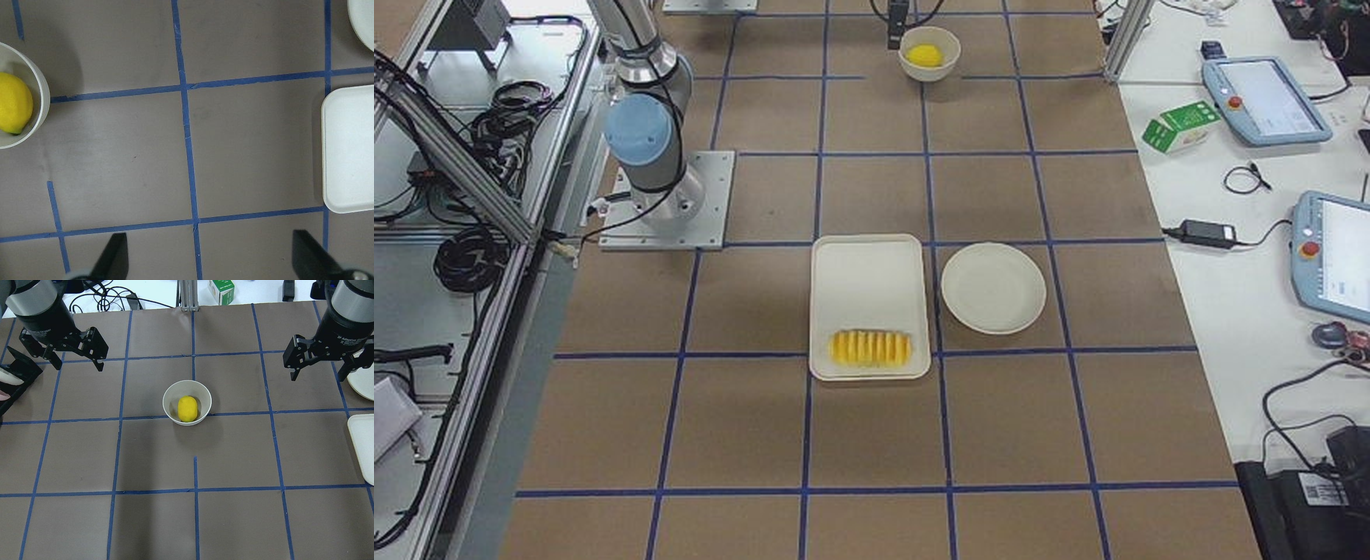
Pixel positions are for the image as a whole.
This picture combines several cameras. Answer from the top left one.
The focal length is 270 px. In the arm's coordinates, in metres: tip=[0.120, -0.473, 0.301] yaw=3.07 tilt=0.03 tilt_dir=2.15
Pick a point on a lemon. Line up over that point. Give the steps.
Lemon: at (13, 103)
Spot straight below the gripper: (192, 149)
Error right in the image ≈ -0.259 m
Error up in the image ≈ 0.084 m
Image right, in the arm's axes = (cos(yaw), sin(yaw)) = (cos(3.07), sin(3.07)) = (-0.997, 0.072)
Image up, in the arm's axes = (-sin(yaw), cos(yaw)) = (-0.072, -0.997)
Move = error right × image right + error up × image up = -0.259 × (-0.997, 0.072) + 0.084 × (-0.072, -0.997) = (0.252, -0.102) m
New position = tip + move = (0.120, -0.473) + (0.252, -0.102) = (0.372, -0.575) m
Distance to move = √(0.252² + (-0.102)²) = 0.272 m
Lined up before moving (within 0.02 m)? 0.272 ≥ 0.02, so no
